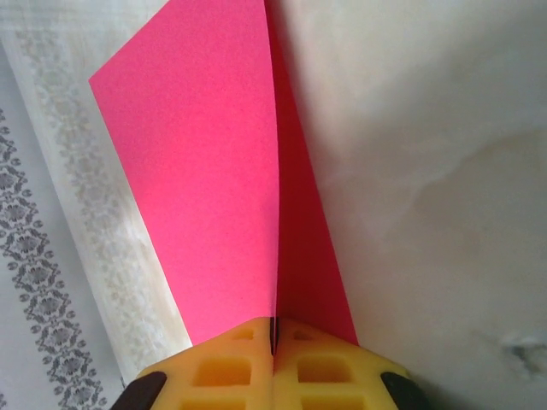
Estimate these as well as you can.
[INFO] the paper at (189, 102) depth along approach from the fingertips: 2.7 centimetres.
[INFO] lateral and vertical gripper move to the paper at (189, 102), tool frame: 2.4 centimetres to the left, 5.9 centimetres up.
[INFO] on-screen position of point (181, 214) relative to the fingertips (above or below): Above.
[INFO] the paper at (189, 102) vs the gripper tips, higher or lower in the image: Higher.
